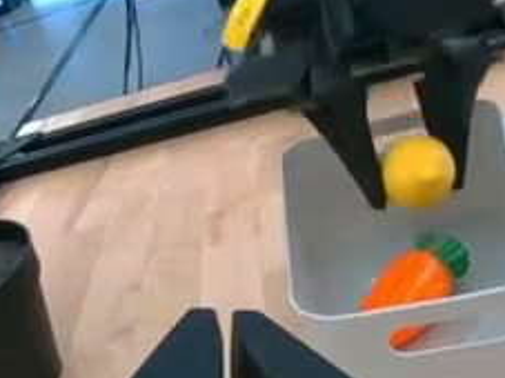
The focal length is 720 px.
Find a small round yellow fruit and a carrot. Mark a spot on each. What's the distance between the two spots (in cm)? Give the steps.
Small round yellow fruit: at (417, 167), depth ≈ 39.3 cm
Carrot: at (421, 272), depth ≈ 40.2 cm
Offset across the image ≈ 5.8 cm
Depth offset = 40.2 - 39.3 = 0.9 cm
Total distance = √(offset across the image² + depth offset²) = √(5.8² + 0.9²) = 5.9 cm
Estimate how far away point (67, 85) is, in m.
3.82
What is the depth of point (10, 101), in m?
3.92
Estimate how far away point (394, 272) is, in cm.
40.7
